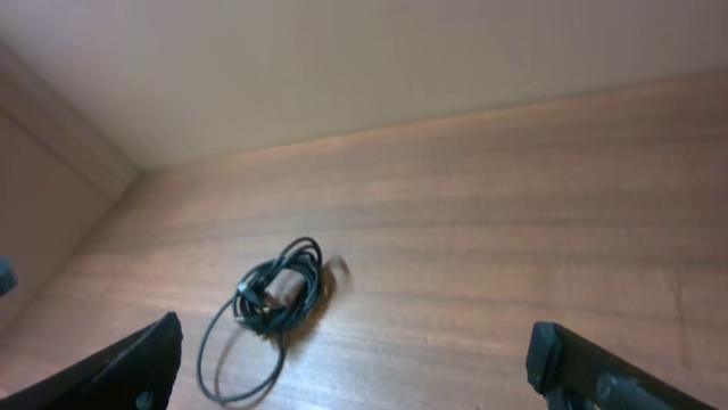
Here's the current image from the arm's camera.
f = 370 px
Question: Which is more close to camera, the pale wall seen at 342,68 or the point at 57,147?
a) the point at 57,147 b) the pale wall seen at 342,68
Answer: b

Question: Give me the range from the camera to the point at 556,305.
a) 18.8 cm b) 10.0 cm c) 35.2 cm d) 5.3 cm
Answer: c

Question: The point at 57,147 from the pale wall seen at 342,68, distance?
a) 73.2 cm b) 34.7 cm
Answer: a

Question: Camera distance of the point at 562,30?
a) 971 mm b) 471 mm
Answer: b

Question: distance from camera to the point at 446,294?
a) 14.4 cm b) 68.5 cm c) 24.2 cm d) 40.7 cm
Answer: d

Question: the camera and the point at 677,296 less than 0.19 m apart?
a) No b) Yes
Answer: a

